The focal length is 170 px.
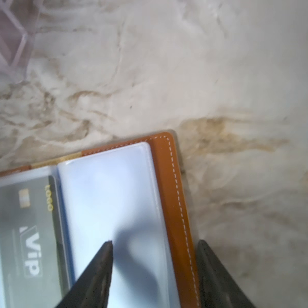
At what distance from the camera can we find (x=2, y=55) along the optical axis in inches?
4.52

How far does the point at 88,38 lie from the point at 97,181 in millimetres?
91

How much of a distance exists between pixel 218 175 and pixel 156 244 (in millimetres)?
50

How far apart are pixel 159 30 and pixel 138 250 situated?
0.124 metres

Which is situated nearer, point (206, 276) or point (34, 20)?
point (206, 276)

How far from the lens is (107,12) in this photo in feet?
0.377

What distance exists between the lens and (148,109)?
106 millimetres

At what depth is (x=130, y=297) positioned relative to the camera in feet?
0.321

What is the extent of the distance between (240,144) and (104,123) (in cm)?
8.3

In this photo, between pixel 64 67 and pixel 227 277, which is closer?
pixel 227 277

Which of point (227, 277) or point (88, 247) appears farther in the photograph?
point (88, 247)

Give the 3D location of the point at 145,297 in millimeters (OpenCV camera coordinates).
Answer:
(-5, 75, 97)

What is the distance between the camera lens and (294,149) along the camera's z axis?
0.088 metres

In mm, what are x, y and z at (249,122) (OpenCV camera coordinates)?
(52, -16, 93)

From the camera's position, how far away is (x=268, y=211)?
89 millimetres

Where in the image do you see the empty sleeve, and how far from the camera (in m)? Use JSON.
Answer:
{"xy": [112, 191], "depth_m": 0.102}

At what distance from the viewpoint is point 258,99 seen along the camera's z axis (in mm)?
92

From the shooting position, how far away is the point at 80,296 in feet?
0.199
